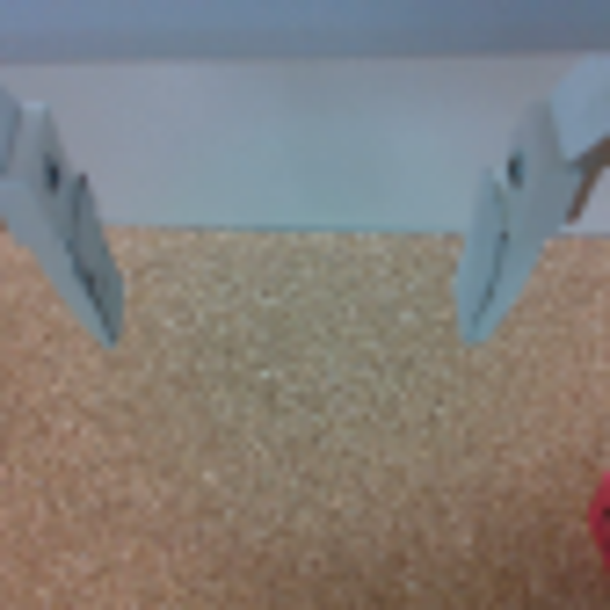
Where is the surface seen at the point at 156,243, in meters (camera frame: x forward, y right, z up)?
(0.436, -0.089, 0.036)

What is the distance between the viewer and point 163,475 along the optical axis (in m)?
0.34

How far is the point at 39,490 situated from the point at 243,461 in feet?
0.29

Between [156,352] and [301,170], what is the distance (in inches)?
5.36

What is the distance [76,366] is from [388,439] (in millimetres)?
158

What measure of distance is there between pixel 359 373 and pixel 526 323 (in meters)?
0.09

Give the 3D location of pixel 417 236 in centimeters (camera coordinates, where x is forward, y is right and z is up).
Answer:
(42.8, 5.9, 3.9)

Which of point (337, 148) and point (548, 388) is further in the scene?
point (337, 148)

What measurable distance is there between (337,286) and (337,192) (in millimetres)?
66

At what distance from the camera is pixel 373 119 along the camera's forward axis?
42.3 cm

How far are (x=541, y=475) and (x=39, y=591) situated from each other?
0.21 meters

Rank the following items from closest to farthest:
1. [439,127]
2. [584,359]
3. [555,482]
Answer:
[555,482] < [584,359] < [439,127]

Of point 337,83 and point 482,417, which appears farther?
point 337,83

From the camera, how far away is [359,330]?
0.38m

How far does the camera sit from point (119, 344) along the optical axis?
0.39 meters

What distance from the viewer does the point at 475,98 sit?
1.346ft

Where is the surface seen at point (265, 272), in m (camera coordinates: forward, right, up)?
(0.416, -0.026, 0.018)

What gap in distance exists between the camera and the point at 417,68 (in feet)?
1.35

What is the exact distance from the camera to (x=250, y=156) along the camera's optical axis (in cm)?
44.3

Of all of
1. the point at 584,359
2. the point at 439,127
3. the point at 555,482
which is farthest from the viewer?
the point at 439,127

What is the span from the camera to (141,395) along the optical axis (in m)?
0.36

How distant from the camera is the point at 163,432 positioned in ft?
1.15

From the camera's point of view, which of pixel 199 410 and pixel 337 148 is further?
pixel 337 148
